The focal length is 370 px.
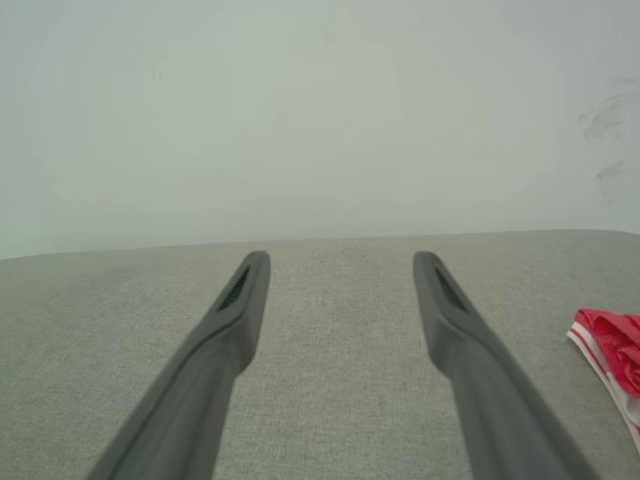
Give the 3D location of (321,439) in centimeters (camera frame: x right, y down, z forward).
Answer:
(0.1, 12.6, 23.2)

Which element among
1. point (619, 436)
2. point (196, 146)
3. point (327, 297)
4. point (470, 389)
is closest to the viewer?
point (470, 389)

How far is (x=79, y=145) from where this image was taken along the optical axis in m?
0.741

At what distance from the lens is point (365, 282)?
388 millimetres

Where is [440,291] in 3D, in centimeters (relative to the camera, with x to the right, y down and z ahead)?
(3.0, 1.3, 9.0)

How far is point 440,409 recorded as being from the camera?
23.9cm

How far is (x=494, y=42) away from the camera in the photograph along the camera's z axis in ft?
1.775

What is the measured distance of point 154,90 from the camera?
66.7 centimetres

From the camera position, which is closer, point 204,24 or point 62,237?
point 204,24

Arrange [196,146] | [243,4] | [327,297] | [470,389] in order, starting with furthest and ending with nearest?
[196,146] > [243,4] > [327,297] > [470,389]

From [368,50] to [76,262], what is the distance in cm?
55.7

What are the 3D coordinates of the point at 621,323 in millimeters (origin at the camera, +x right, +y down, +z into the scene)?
(205, 57, 237)

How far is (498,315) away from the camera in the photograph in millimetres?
315

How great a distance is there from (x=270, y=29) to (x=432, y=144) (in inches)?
12.74

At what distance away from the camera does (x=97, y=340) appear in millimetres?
353

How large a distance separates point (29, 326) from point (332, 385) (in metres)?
0.340

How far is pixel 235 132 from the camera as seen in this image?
0.668 metres

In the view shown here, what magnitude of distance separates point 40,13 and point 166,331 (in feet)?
2.209

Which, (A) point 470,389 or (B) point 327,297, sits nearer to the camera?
(A) point 470,389

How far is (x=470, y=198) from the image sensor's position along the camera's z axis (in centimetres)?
64.2

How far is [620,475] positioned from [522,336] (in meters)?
0.113

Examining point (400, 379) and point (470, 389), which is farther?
point (400, 379)

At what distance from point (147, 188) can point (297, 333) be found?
565 millimetres
